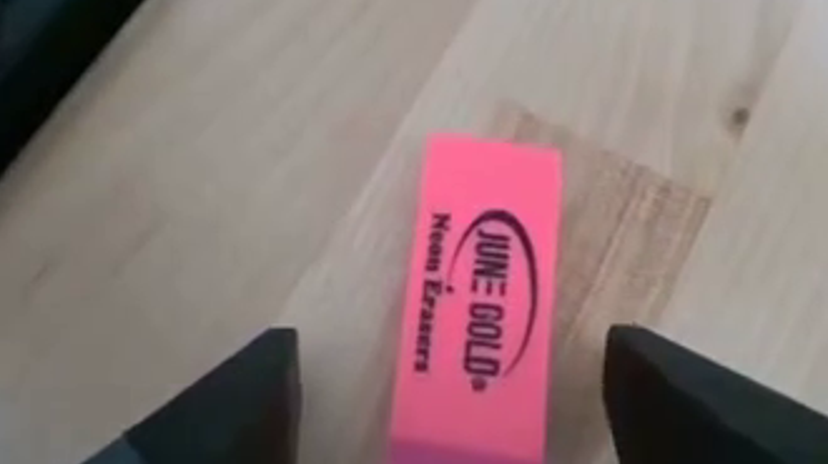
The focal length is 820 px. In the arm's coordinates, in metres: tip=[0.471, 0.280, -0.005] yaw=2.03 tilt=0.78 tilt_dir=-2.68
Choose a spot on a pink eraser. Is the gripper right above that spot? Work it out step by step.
Pink eraser: pixel (483, 319)
Where the gripper would land: (465, 370)
Gap right in the image ~ 0.003 m
Gap up in the image ~ 0.005 m
Image right, in the arm's axes = (cos(yaw), sin(yaw)) = (cos(2.03), sin(2.03)) = (-0.443, 0.896)
Image up, in the arm's axes = (-sin(yaw), cos(yaw)) = (-0.896, -0.443)
Move = gap right * image right + gap up * image up = 0.003 * (-0.443, 0.896) + 0.005 * (-0.896, -0.443) = (-0.006, 0.000) m
Target = tip + move = (0.471, 0.280) + (-0.006, 0.000) = (0.465, 0.280) m
Distance to move = sqrt((-0.006)**2 + 0.000**2) = 0.006 m
Lined up (within 0.02 m)? 0.006 < 0.02, so yes
